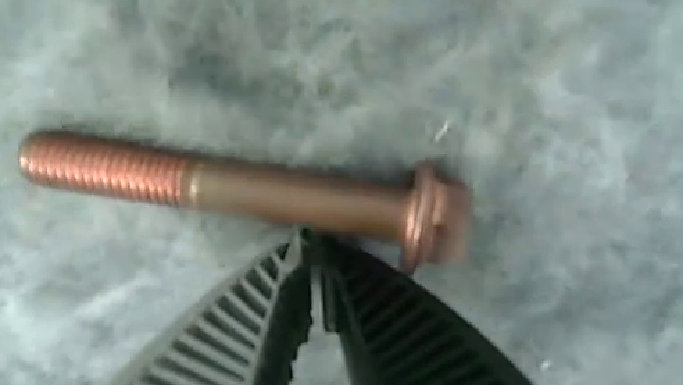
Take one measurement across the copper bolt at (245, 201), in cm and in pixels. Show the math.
Real size ≈ 8.0 cm
Edge pixels: (39, 184), (469, 220)
Size in pixels = sqrt((469 - 39)^2 + (220 - 184)^2) = 432 px
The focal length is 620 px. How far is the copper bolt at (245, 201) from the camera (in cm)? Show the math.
Distance from the camera = focal length * real size / size in pixels = 620 * 8.0 / 432 = 11.5 cm
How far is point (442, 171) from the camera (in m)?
0.119
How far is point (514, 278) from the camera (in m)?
0.128
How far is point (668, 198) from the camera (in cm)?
12.2
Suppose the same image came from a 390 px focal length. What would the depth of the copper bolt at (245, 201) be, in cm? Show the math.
Distance from the camera = focal length * real size / size in pixels = 390 * 8.0 / 432 = 7.2 cm
